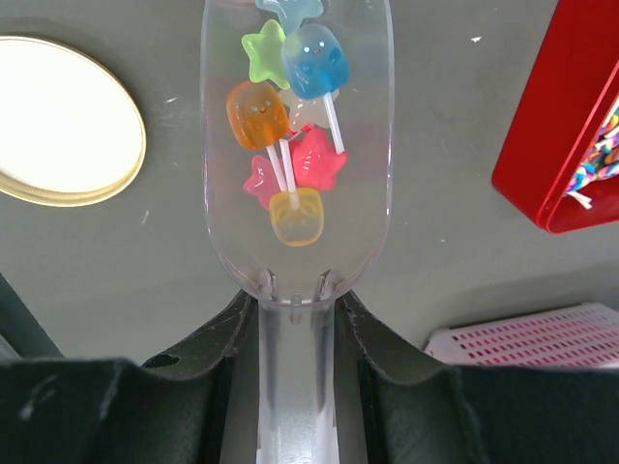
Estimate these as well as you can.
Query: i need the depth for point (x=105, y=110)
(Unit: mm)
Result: 187
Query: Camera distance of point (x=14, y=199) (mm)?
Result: 206
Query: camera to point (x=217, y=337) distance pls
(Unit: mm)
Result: 88
